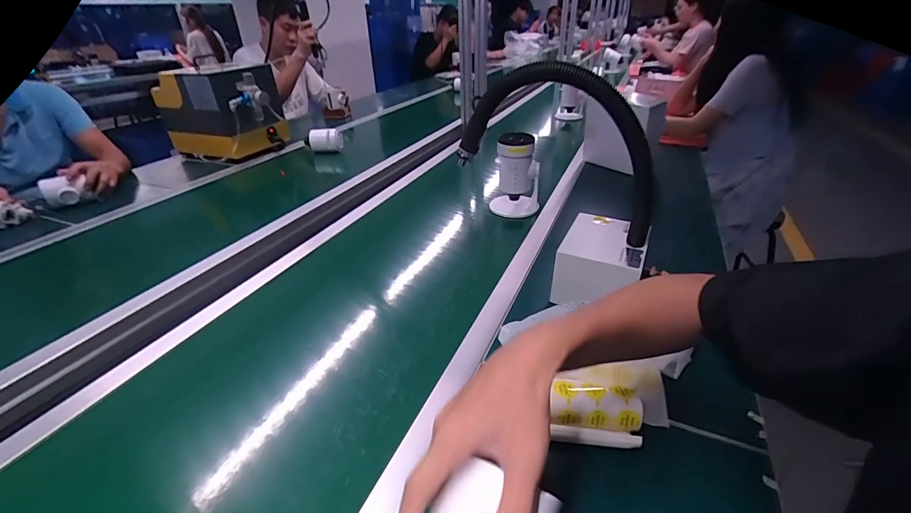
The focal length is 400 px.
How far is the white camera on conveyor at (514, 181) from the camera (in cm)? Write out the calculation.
Opposite edges: (514, 132), (514, 218)
Physical size ≈ 21.0 cm
Apparent size = 218 − 132 = 86 px
Depth = focal length × physical size ÷ apparent size = 400 × 21.0 ÷ 86 = 97.7 cm
